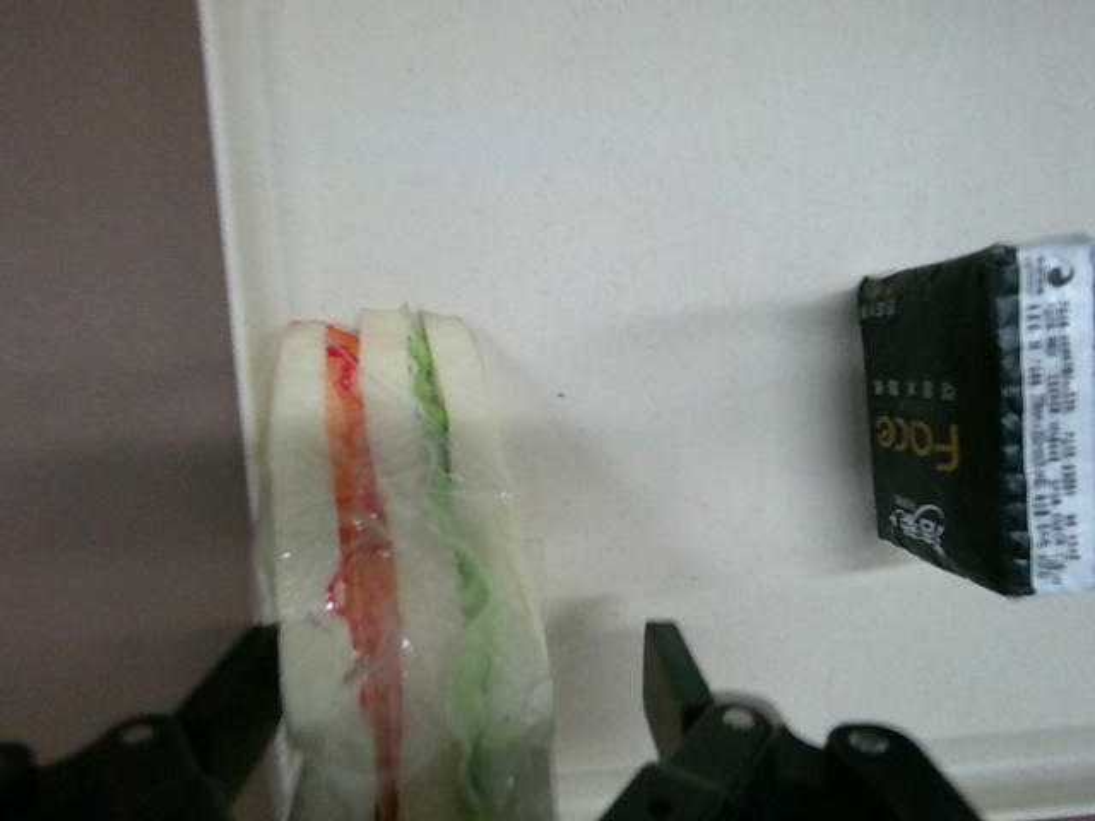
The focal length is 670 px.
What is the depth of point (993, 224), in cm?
18.6
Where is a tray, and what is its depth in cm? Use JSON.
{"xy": [685, 206], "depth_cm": 18.3}
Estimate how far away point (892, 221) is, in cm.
18.5
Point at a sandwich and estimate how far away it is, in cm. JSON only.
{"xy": [402, 565], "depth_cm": 13.0}
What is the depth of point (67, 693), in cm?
18.6
